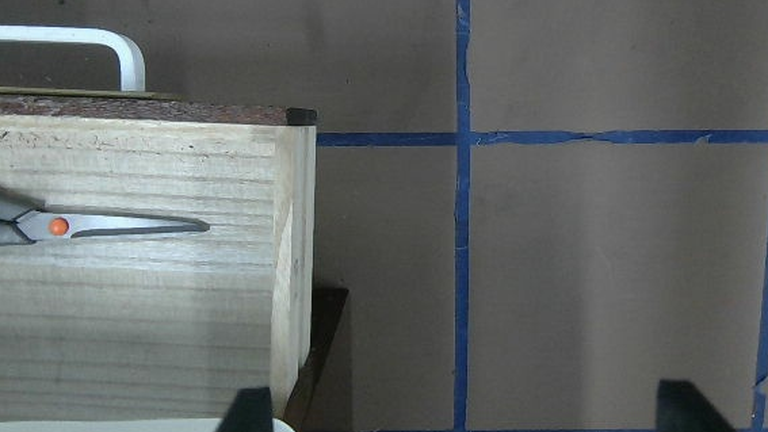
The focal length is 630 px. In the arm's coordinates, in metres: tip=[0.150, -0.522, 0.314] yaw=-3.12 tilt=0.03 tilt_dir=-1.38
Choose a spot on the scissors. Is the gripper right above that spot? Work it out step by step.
Scissors: pixel (8, 218)
Where the gripper would land: (432, 212)
Gap right in the image ≈ -0.240 m
Gap up in the image ≈ 0.021 m
Image right, in the arm's axes = (cos(yaw), sin(yaw)) = (cos(-3.12), sin(-3.12)) = (-1.000, -0.022)
Image up, in the arm's axes = (-sin(yaw), cos(yaw)) = (0.022, -1.000)
Move = gap right · image right + gap up · image up = -0.240 · (-1.000, -0.022) + 0.021 · (0.022, -1.000) = (0.240, -0.016) m
New position = tip + move = (0.150, -0.522) + (0.240, -0.016) = (0.390, -0.538) m
Distance to move = √(0.240² + (-0.016)²) = 0.241 m
Lined up (within 0.02 m)? 0.241 ≥ 0.02, so no
